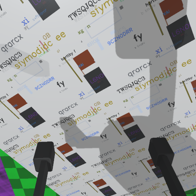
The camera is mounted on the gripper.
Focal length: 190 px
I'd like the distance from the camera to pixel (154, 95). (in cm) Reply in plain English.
Somewhere near 15.9 cm.
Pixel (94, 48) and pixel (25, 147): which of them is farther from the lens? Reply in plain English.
That's pixel (25, 147).
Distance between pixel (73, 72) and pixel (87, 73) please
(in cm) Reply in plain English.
Roughly 1.1 cm in a straight line.
